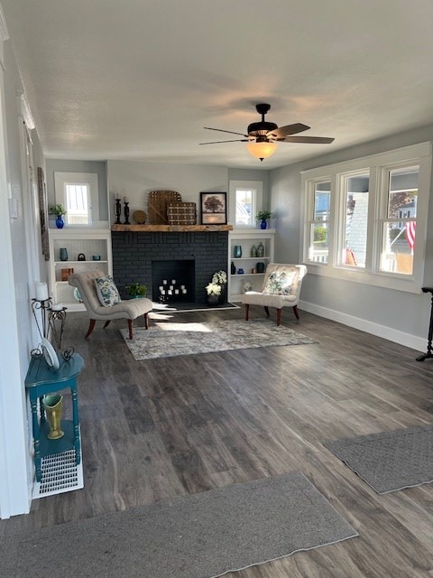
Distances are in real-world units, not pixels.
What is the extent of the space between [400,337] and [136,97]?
388 cm

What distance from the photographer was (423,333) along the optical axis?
15.3ft

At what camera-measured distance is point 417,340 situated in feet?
15.5

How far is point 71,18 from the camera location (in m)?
2.16

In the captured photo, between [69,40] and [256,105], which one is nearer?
[69,40]

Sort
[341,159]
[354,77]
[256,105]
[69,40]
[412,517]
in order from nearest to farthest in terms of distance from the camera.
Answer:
[412,517]
[69,40]
[354,77]
[256,105]
[341,159]

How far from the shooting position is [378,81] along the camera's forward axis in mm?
3094

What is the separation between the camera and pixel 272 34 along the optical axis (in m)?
2.34

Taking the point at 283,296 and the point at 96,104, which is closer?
the point at 96,104

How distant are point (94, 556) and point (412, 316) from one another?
421 cm

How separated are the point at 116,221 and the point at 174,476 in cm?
522

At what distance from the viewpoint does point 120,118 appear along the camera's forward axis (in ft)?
13.5

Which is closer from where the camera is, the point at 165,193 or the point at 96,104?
the point at 96,104

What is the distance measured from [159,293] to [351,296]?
132 inches

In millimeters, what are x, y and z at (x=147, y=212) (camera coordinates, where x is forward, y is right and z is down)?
(7066, -1164, -1286)

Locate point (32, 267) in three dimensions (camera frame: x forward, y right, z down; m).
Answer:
(3.22, -1.41, -0.16)

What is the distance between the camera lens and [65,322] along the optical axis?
6.08 m

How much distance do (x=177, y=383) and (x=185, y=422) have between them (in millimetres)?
757

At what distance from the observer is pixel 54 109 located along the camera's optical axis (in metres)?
3.81

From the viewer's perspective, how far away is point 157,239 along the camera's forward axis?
7.19m

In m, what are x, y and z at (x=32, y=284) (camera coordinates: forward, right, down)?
(3.09, -1.36, -0.04)

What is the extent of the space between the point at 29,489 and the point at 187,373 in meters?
1.98

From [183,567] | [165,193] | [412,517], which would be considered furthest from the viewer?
[165,193]
